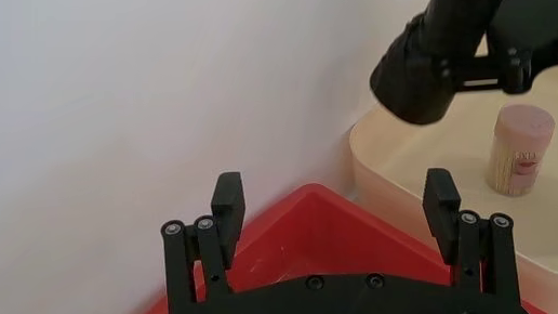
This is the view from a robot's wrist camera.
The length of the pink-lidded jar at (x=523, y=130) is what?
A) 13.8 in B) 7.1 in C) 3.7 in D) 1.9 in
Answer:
C)
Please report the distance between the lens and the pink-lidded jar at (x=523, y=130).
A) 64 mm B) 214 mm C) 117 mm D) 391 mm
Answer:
D)
